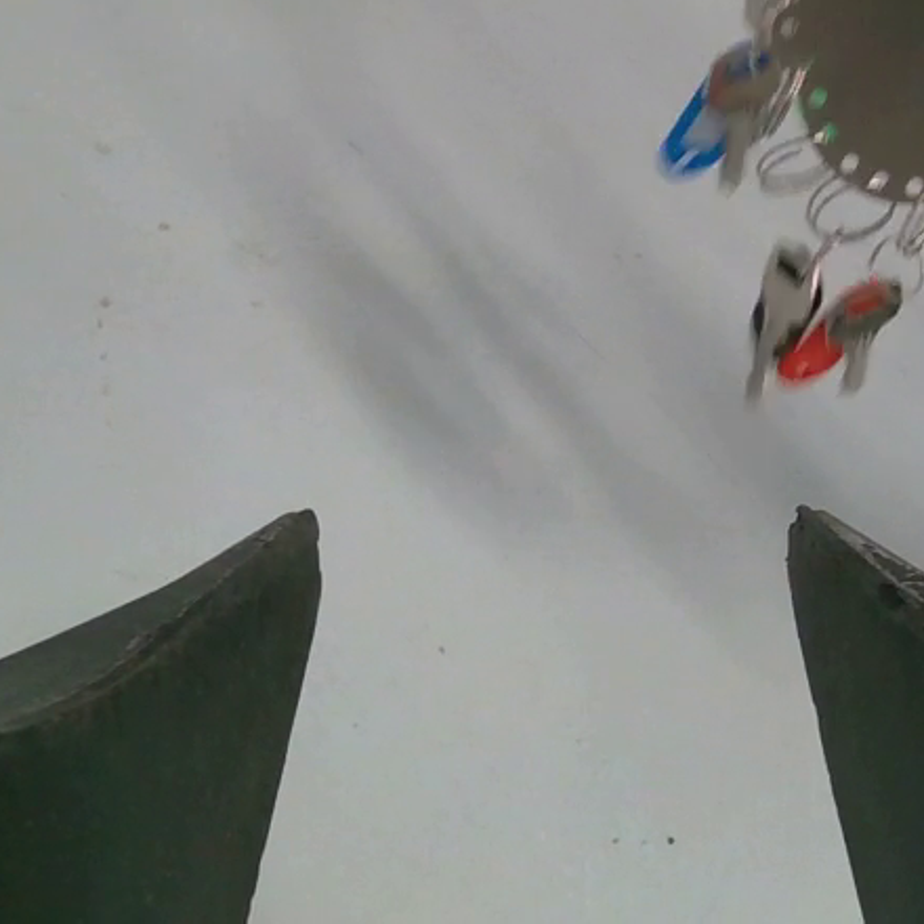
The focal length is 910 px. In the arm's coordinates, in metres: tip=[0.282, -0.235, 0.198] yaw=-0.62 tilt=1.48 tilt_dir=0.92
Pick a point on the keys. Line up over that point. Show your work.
Keys: pixel (811, 347)
Spot straight below the gripper: (390, 790)
Error right in the image ≈ 0.100 m
Error up in the image ≈ 0.109 m
Image right, in the arm's axes = (cos(yaw), sin(yaw)) = (cos(-0.62), sin(-0.62)) = (0.814, -0.581)
Image up, in the arm's axes = (-sin(yaw), cos(yaw)) = (0.581, 0.814)
Move = error right × image right + error up × image up = 0.100 × (0.814, -0.581) + 0.109 × (0.581, 0.814) = (0.145, 0.031) m
New position = tip + move = (0.282, -0.235) + (0.145, 0.031) = (0.427, -0.204) m
Length of the move = √(0.145² + 0.031²) = 0.148 m
Already lined up (within 0.02 m)? 0.148 ≥ 0.02, so no
